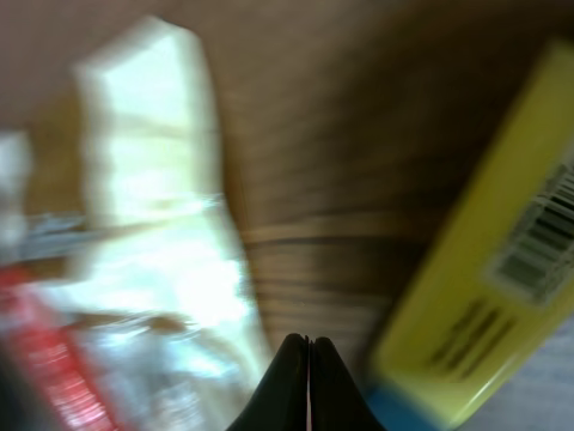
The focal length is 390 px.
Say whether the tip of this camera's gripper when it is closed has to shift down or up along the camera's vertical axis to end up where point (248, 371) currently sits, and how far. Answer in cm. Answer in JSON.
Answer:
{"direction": "down", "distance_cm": 1.8}

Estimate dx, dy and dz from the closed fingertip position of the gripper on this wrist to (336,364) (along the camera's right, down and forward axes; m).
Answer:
(0.004, -0.005, -0.019)

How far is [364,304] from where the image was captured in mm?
101

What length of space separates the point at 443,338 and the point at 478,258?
0.019 meters

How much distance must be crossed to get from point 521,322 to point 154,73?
103 mm

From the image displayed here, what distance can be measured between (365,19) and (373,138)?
0.076ft

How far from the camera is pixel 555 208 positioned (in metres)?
0.055

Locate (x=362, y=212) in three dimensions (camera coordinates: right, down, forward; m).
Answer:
(0.018, -0.001, 0.091)

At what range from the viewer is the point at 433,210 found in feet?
0.267

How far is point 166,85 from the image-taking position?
10.5 cm

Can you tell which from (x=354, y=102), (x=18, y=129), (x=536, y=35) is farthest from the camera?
(x=18, y=129)

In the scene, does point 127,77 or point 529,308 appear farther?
point 127,77

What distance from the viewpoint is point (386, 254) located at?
9.2 cm

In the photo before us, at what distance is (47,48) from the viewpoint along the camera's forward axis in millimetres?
130

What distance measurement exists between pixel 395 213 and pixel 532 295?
0.108 feet

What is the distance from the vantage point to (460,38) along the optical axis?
6.7cm

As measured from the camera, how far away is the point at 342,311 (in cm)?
10.6

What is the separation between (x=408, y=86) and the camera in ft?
0.245

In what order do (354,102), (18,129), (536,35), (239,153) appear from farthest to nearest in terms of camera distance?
(18,129) → (239,153) → (354,102) → (536,35)

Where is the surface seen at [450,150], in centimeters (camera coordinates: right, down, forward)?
(3.3, -1.3, 7.5)

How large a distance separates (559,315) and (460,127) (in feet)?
0.122

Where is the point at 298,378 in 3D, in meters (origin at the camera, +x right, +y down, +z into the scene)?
(0.002, 0.030, 0.071)

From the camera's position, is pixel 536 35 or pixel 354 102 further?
pixel 354 102

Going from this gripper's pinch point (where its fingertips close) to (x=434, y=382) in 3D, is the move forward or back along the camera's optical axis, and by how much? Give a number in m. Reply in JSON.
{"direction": "back", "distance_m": 0.018}

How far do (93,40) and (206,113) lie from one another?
0.145 feet

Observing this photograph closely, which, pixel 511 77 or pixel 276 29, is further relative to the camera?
pixel 276 29

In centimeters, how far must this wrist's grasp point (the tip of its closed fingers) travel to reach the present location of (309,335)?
2.3
